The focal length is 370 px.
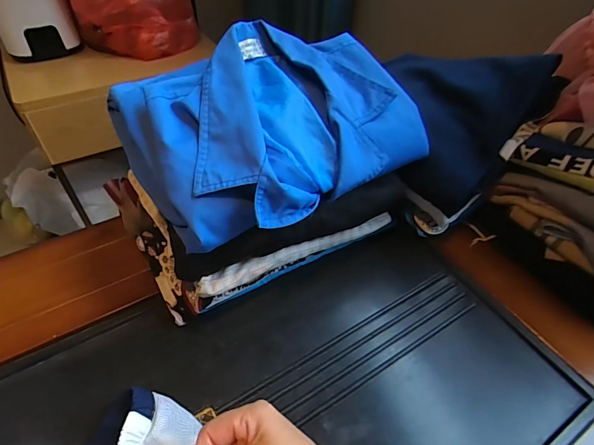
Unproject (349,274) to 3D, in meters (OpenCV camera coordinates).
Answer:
(0.076, 0.074, 0.527)

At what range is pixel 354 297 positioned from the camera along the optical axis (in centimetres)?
50.2

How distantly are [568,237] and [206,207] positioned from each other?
44.9cm

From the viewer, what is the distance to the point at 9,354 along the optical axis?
1.335 feet

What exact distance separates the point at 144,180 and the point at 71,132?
2.622 ft

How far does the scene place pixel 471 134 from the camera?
46.1cm

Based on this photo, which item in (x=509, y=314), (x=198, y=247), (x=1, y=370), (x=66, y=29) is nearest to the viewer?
(x=198, y=247)

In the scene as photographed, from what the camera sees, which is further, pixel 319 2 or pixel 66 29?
pixel 66 29

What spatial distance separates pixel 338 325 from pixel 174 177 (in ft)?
0.881

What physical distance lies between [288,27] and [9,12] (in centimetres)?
72.6

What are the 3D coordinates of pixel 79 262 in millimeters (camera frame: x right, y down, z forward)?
(-298, 54, 503)

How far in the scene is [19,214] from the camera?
138.8 cm

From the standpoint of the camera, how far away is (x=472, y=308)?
0.479 meters

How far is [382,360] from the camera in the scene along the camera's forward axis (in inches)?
16.88

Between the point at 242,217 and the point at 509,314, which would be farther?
the point at 509,314

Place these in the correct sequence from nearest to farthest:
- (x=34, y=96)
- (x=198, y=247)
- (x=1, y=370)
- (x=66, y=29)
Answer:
(x=198, y=247) < (x=1, y=370) < (x=34, y=96) < (x=66, y=29)

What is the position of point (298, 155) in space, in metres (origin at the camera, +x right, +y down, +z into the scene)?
(0.001, -0.064, 0.352)

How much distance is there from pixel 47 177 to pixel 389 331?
1.251 meters

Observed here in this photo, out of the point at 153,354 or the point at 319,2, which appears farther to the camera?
the point at 319,2

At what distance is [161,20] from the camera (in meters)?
1.022

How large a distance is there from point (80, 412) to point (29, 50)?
3.393 feet

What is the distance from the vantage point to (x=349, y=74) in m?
0.439

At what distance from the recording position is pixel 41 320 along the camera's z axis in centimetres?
42.9
